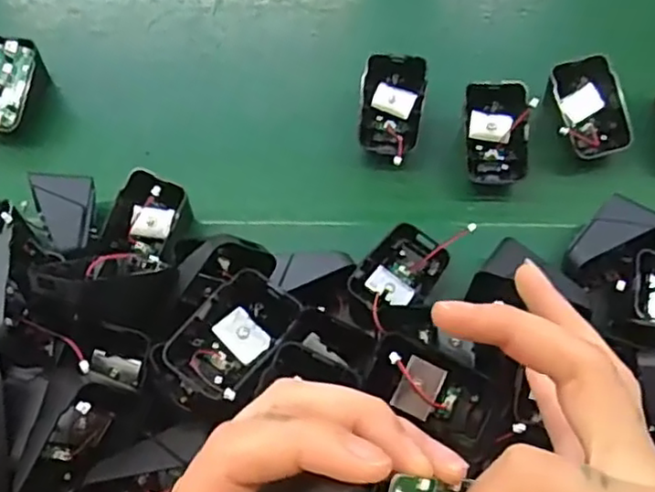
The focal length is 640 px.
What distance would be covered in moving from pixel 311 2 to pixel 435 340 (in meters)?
0.315

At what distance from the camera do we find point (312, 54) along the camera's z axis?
50.4 centimetres

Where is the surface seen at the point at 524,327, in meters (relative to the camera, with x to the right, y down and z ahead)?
(0.064, 0.026, 0.206)

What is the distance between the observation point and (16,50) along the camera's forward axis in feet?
1.516

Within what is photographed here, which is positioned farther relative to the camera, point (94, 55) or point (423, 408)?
point (94, 55)

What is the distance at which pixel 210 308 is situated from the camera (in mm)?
343

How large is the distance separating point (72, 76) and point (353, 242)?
0.860ft

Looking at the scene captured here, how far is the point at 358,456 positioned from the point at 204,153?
1.135ft

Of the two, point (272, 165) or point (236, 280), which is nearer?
point (236, 280)

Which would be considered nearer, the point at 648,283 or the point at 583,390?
the point at 583,390

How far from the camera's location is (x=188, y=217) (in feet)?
1.423

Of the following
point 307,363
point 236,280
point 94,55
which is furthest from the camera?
point 94,55

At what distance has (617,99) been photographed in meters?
0.449

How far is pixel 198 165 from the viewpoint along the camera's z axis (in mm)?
465

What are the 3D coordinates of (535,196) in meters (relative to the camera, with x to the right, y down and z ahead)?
(0.146, -0.035, 0.448)

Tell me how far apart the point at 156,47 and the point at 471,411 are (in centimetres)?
36.9

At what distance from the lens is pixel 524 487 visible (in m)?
0.178

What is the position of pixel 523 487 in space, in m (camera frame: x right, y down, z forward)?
(0.055, 0.067, 0.178)

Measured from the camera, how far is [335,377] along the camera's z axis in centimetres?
29.8

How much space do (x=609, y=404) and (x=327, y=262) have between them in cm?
20.8

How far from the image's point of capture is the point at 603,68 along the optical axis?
0.448 metres

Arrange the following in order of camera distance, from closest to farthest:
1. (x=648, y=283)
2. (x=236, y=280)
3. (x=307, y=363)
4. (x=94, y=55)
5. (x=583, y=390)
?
(x=583, y=390) → (x=307, y=363) → (x=236, y=280) → (x=648, y=283) → (x=94, y=55)

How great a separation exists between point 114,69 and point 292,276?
0.251 m
